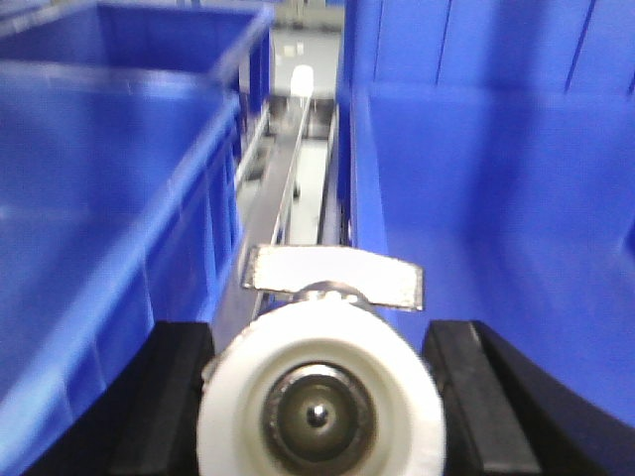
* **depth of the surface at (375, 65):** 504 millimeters.
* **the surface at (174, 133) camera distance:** 511 millimeters.
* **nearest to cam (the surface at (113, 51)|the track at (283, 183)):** The track at (283, 183).
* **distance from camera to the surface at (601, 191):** 534 millimeters.
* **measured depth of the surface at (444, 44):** 484 millimeters.
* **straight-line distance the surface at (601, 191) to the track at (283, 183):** 379 millimeters.
